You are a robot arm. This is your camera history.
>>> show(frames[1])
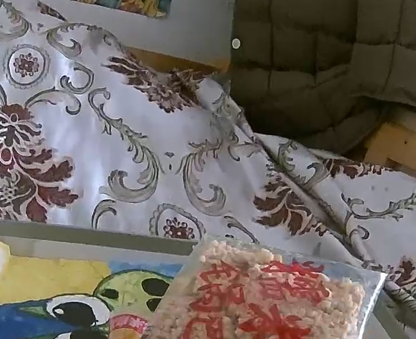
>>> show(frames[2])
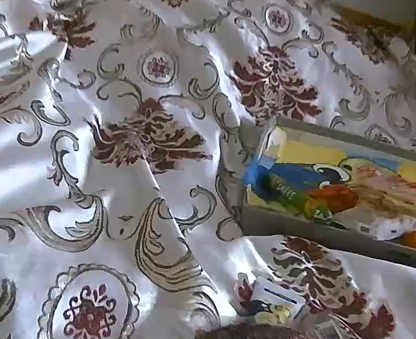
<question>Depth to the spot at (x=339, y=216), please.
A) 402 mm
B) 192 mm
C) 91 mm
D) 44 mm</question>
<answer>A</answer>
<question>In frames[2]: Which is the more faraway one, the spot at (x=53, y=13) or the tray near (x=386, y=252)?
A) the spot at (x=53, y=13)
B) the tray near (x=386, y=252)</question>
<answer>A</answer>
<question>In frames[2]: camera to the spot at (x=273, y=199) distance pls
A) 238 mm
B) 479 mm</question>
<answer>B</answer>
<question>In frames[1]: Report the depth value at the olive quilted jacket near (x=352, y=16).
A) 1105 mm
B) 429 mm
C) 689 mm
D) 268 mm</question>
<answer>C</answer>
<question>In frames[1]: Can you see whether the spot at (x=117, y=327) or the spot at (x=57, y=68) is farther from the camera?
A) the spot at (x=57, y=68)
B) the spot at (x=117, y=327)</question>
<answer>A</answer>
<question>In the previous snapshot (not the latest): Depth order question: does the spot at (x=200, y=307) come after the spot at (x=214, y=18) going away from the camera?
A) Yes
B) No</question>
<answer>B</answer>
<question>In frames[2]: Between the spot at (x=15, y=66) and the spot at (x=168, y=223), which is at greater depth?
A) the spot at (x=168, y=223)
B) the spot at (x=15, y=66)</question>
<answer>B</answer>
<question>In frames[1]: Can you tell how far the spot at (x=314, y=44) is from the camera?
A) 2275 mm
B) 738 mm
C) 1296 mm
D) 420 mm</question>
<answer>B</answer>
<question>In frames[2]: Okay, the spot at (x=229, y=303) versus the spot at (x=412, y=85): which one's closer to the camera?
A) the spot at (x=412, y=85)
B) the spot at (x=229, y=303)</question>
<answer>B</answer>
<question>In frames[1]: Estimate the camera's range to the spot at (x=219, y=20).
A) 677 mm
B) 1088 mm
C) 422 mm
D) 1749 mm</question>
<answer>B</answer>
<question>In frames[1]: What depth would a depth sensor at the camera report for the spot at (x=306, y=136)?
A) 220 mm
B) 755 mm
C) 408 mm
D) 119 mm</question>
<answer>B</answer>
